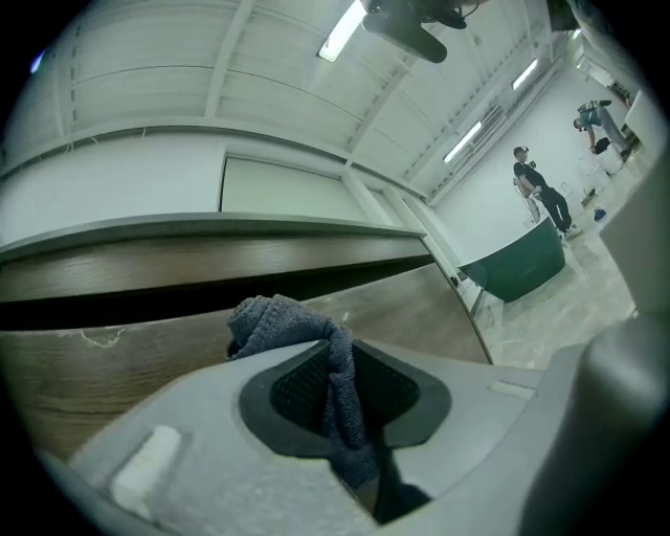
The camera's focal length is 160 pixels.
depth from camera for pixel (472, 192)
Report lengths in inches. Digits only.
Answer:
112.1
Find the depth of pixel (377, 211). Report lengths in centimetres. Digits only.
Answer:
172.8
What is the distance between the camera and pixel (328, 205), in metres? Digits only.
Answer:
1.564
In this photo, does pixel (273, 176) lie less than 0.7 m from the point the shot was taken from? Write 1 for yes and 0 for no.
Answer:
0
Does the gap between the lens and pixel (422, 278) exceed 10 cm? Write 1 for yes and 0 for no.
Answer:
1
